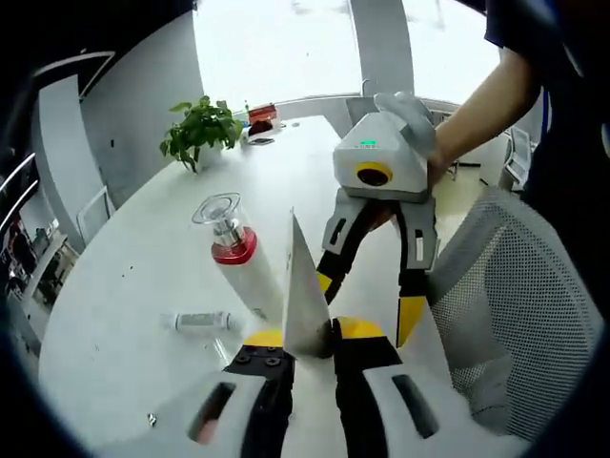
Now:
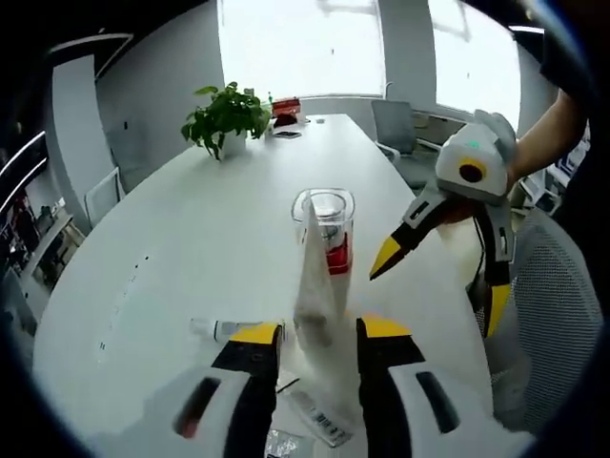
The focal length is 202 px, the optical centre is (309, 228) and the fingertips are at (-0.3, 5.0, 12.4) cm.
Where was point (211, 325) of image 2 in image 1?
[173, 318]
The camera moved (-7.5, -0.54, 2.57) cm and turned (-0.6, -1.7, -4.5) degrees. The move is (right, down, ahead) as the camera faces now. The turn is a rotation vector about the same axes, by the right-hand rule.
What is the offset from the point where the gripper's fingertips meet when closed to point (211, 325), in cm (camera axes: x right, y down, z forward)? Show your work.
In image 1: (173, 318)
Lens distortion: too large to triangulate
Estimated depth ≈ 19.9 cm
Right of the camera ≈ -11.7 cm
Down from the camera ≈ 11.6 cm
From the fingertips = (right, down, depth) − fingertips = (-11.7, 11.6, 19.9) − (-0.3, 5.0, 12.4) = (-11.4, 6.6, 7.5) cm
Between the fingers? no
